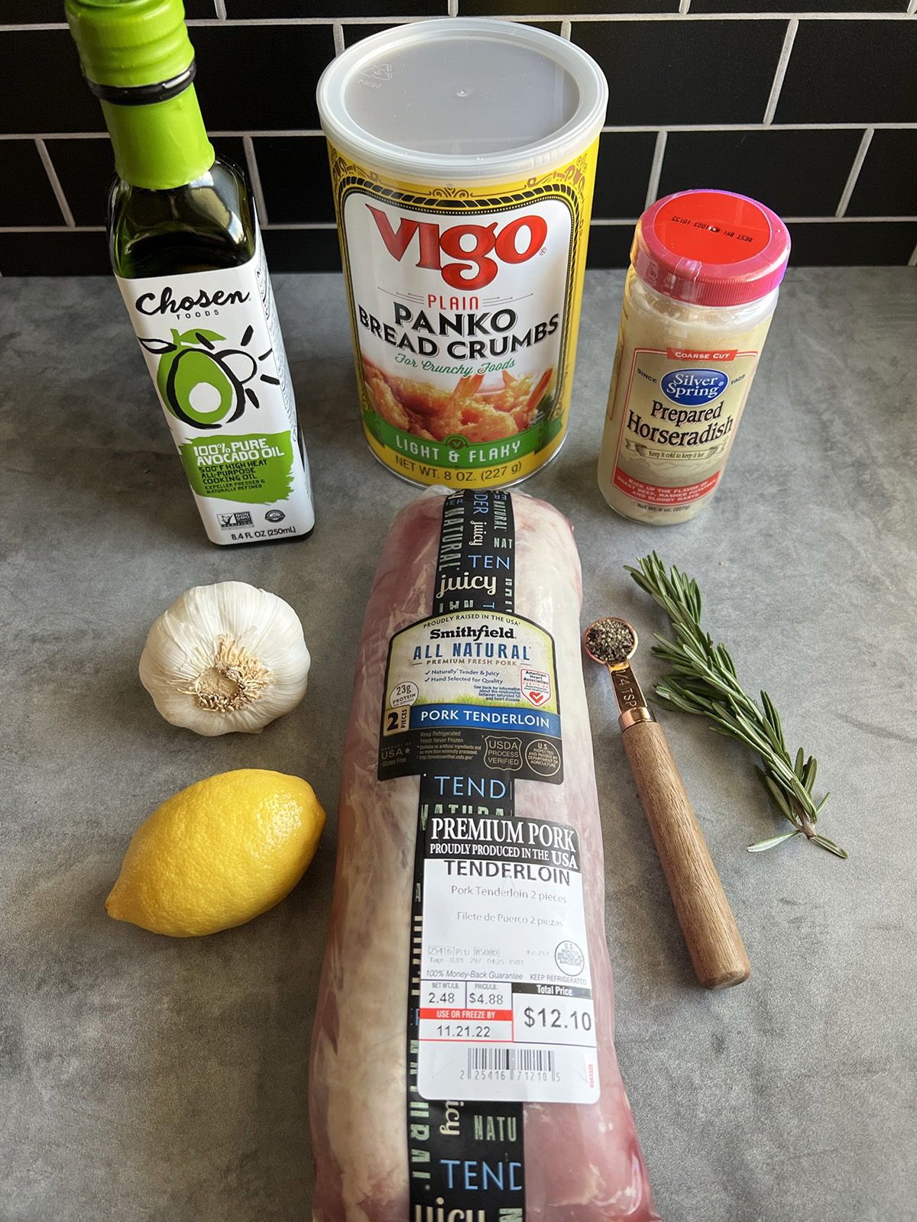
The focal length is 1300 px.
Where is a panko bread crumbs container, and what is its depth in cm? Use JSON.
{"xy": [464, 237], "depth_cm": 44.5}
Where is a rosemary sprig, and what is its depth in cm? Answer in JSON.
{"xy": [727, 702], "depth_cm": 46.9}
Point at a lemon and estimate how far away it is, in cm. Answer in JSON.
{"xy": [218, 855], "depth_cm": 40.4}
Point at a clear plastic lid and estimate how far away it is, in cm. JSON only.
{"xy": [462, 101], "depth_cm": 46.4}
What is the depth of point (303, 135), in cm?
55.7
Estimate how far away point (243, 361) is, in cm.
45.7
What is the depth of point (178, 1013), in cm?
41.3
